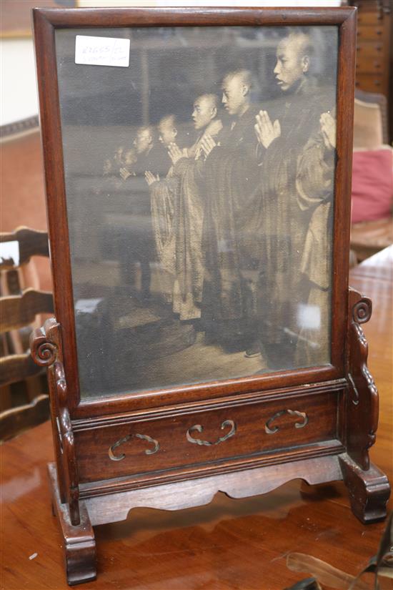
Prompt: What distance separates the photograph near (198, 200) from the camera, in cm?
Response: Around 112.7 cm.

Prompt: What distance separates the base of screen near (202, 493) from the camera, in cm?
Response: Around 117.7 cm.

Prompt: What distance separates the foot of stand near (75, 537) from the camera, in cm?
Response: Around 110.5 cm.

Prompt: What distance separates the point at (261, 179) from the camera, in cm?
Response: Around 114.5 cm.

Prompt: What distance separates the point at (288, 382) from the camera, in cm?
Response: Around 119.4 cm.

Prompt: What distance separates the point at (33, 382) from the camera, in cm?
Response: Around 150.5 cm.

